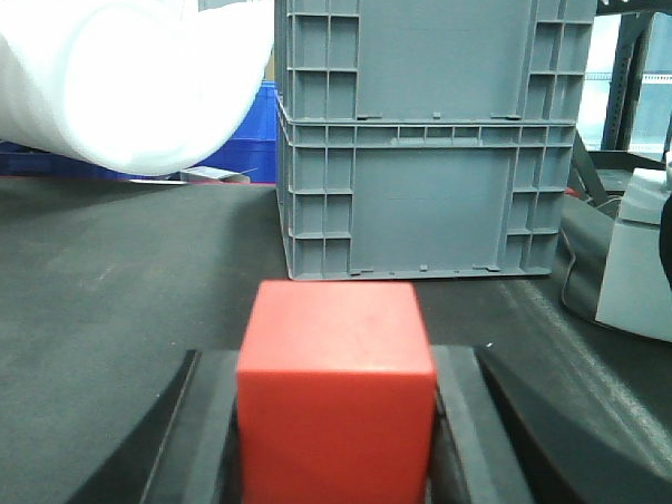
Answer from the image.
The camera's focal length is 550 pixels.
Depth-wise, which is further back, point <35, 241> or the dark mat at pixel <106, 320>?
point <35, 241>
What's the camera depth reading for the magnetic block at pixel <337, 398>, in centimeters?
8.9 cm
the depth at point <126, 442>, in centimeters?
8.4 cm
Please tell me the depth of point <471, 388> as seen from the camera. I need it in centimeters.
10.3 cm
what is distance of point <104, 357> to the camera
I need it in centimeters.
59.2 cm
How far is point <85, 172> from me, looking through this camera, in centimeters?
140.3 cm
